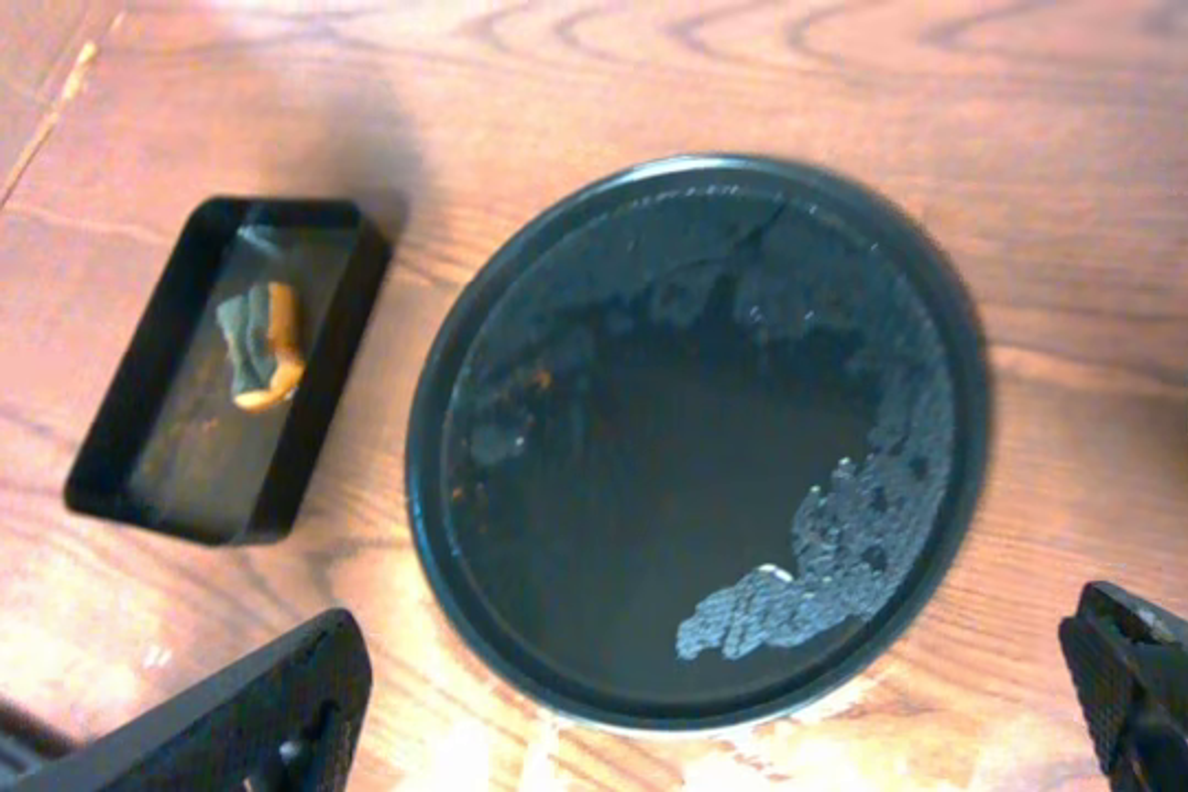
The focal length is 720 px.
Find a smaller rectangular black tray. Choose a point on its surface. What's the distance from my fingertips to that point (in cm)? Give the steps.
Where the fingertips would meet: pixel (696, 655), depth ≈ 9.5 cm
Smaller rectangular black tray: pixel (192, 469), depth ≈ 54.2 cm
Ahead = object depth − fingertip depth = 54.2 − 9.5 = 44.7 cm
Right of the fingertips ≈ -38.7 cm
Down from the fingertips ≈ 2.4 cm
Distance = √(ahead² + right² + down²) = √(44.7² + (-38.7)² + 2.4²) = 59.2 cm
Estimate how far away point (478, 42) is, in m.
0.618
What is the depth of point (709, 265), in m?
0.473
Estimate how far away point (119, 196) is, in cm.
69.1
